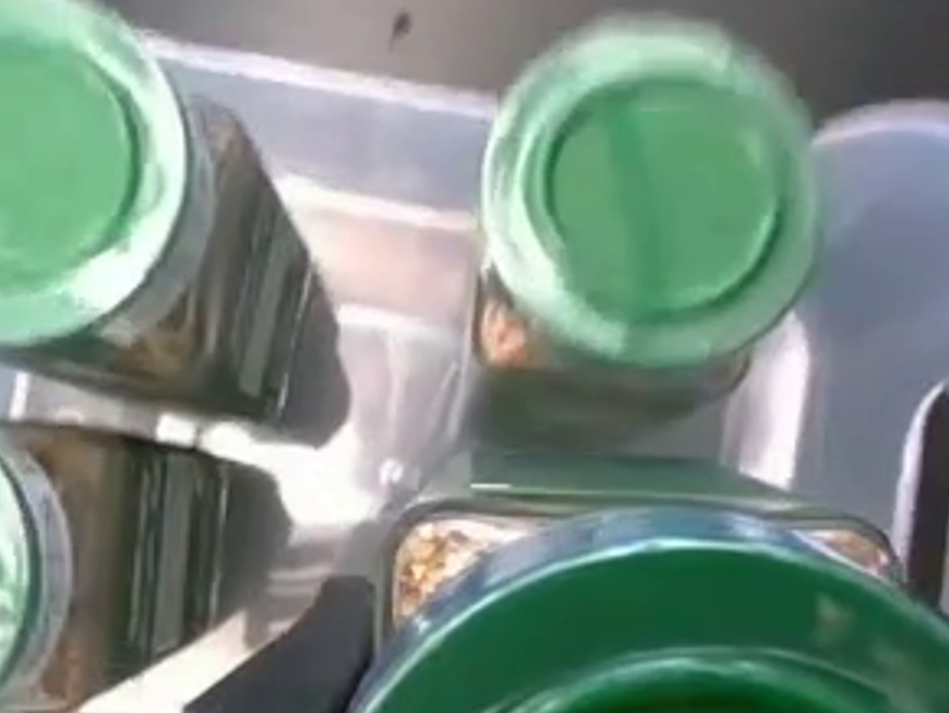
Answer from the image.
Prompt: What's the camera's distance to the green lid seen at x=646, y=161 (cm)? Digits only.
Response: 13.3

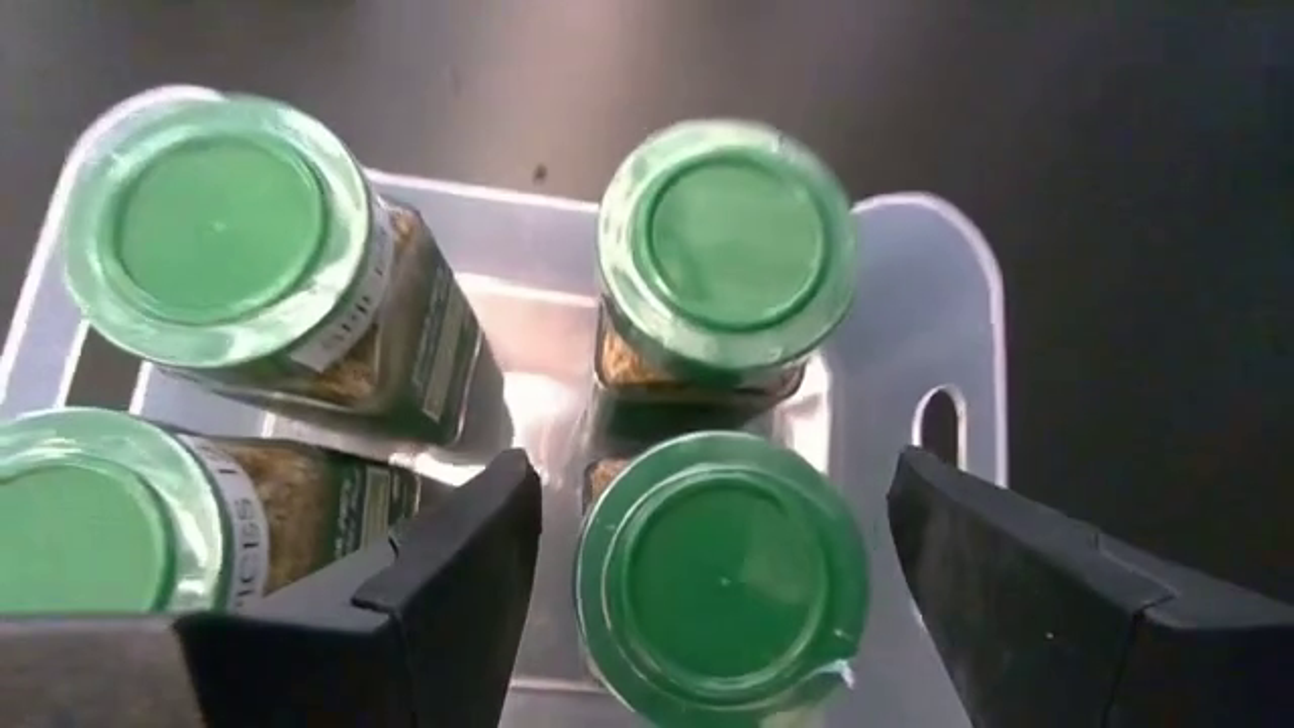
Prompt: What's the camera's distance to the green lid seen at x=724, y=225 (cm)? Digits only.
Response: 10.4

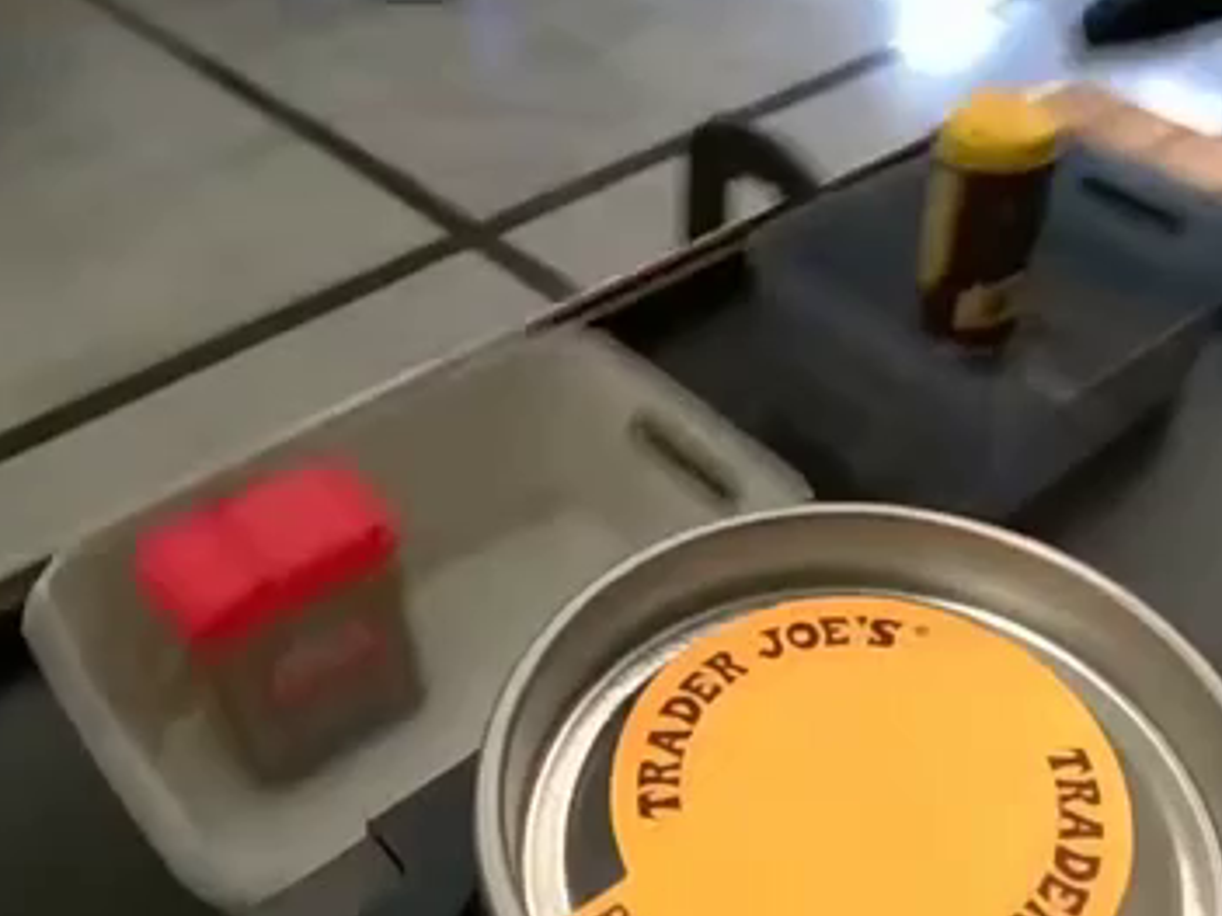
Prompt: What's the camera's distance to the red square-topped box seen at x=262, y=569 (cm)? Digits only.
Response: 31.2

